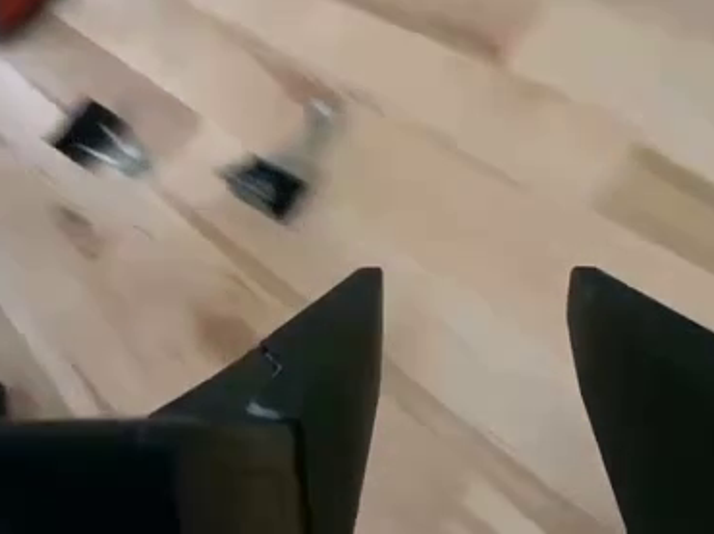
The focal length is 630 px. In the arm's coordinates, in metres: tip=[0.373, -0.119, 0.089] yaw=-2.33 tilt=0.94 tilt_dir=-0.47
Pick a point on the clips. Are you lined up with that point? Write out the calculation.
Clips: at (269, 186)
Where the gripper would land if lowered straight down: (587, 416)
Error right in the image ≈ -0.123 m
Error up in the image ≈ 0.104 m
Image right, in the arm's axes = (cos(yaw), sin(yaw)) = (cos(-2.33), sin(-2.33)) = (-0.688, -0.725)
Image up, in the arm's axes = (-sin(yaw), cos(yaw)) = (0.725, -0.688)
Move = error right × image right + error up × image up = -0.123 × (-0.688, -0.725) + 0.104 × (0.725, -0.688) = (0.160, 0.018) m
Goal = tip + move = (0.373, -0.119) + (0.160, 0.018) = (0.533, -0.101) m
Distance to move = √(0.160² + 0.018²) = 0.161 m
Lined up (within 0.02 m)? 0.161 ≥ 0.02, so no
